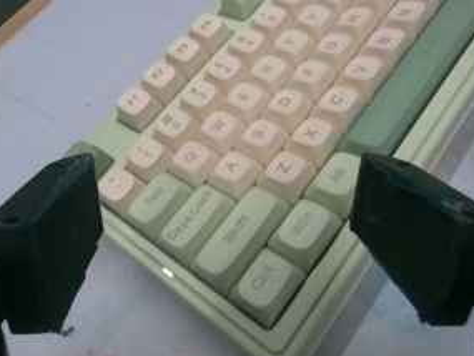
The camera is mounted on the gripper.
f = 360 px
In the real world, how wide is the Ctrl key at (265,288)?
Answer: 1.7 centimetres.
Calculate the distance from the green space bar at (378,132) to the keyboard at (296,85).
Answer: 4.2 centimetres.
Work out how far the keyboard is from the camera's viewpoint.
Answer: 15.8 centimetres.
